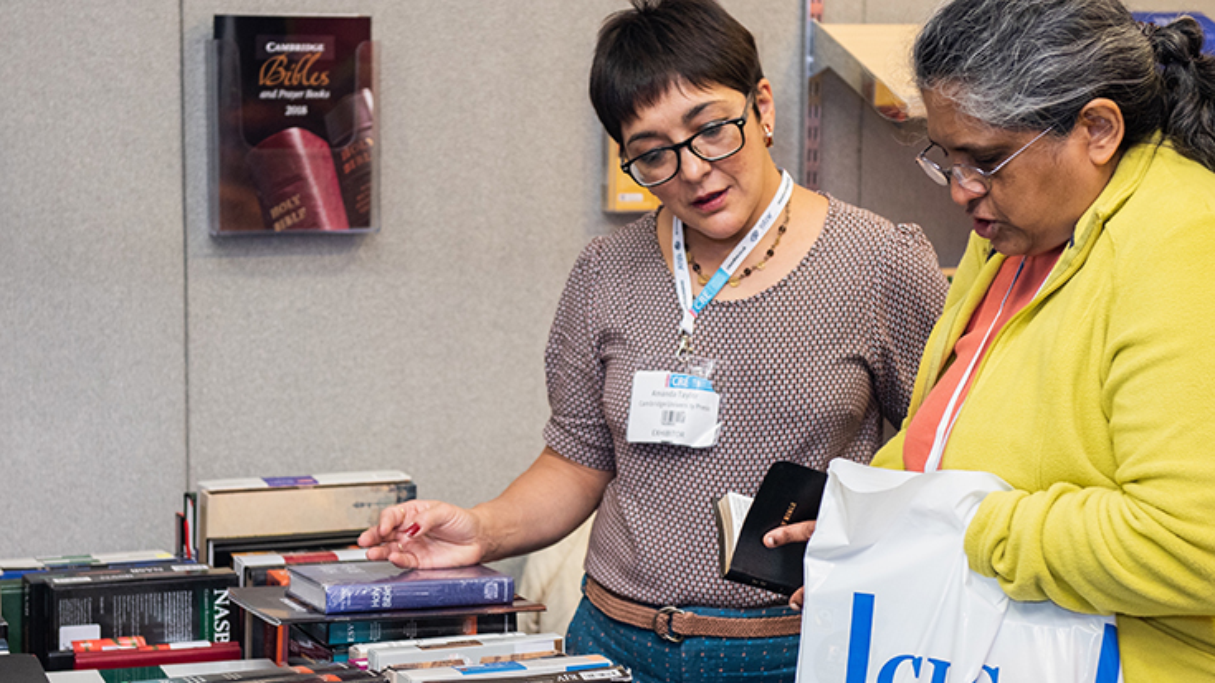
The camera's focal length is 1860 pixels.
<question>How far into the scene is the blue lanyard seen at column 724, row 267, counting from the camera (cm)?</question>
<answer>203.0</answer>
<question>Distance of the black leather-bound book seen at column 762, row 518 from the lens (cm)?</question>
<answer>176.1</answer>
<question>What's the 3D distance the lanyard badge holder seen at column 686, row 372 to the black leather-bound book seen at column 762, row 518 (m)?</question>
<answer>0.286</answer>
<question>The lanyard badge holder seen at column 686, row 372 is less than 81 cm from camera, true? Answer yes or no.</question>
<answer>no</answer>
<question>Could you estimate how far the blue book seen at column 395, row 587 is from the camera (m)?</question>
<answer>1.831</answer>
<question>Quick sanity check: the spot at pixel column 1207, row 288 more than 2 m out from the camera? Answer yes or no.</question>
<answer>no</answer>
